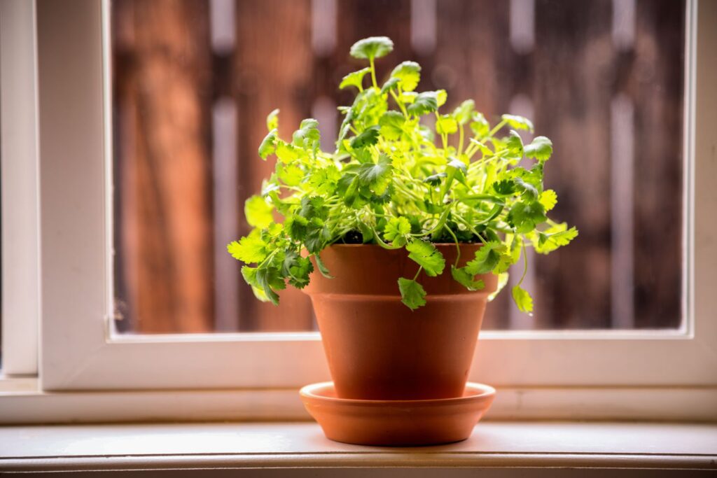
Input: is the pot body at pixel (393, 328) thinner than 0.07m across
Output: Nope.
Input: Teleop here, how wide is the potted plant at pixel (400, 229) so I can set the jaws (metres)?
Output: 0.268
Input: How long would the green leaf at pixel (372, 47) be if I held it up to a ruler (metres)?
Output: 0.034
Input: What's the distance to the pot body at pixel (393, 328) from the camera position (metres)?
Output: 0.801
